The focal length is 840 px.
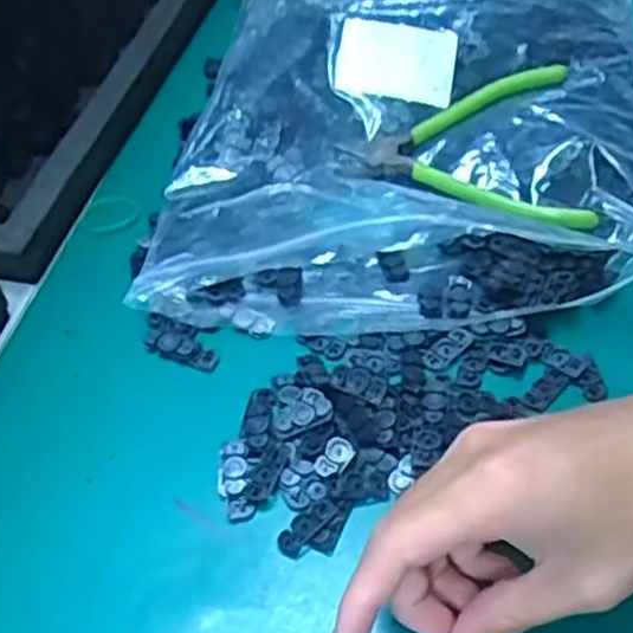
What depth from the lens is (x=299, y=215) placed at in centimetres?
44.4

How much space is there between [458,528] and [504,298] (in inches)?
7.15

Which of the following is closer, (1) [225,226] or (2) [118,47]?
(1) [225,226]

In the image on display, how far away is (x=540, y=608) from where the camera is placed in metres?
0.282

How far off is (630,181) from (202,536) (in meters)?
0.299

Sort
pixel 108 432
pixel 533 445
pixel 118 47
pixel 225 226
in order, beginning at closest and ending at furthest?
pixel 533 445
pixel 108 432
pixel 225 226
pixel 118 47

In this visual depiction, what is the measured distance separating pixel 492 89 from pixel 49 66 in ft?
0.904

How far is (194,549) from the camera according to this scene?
1.158 feet

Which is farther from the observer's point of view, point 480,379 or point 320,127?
point 320,127

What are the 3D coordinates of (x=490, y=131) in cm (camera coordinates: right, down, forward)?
(10.0, -10.4, 49.1)

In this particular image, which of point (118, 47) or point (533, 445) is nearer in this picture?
point (533, 445)

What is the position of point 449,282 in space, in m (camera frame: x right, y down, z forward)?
(0.068, -0.017, 0.429)

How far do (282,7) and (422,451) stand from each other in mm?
320

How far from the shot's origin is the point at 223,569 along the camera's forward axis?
13.58 inches

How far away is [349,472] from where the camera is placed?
367 mm

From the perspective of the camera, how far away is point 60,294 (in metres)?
0.458

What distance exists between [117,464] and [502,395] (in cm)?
18.1

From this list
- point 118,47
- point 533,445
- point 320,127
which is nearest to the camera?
point 533,445

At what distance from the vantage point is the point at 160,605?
13.33 inches

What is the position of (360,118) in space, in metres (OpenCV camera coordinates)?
(0.027, -0.116, 0.520)

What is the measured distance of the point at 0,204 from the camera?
48.1 centimetres

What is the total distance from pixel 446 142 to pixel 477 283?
110 millimetres

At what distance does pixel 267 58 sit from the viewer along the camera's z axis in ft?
1.733
